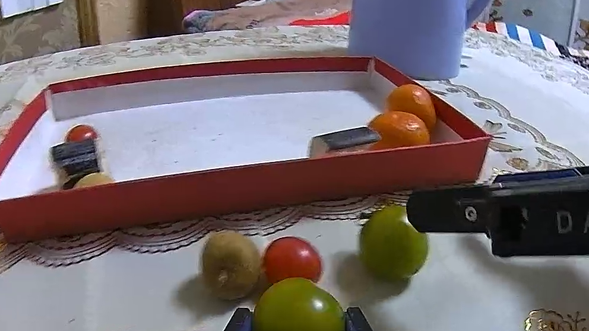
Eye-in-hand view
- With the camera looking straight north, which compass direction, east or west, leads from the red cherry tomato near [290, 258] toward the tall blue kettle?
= east
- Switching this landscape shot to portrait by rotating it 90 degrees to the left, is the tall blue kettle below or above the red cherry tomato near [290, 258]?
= above
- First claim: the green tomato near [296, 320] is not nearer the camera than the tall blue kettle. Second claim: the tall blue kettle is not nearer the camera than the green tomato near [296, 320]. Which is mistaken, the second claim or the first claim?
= the first claim
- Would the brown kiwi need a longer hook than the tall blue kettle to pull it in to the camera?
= no
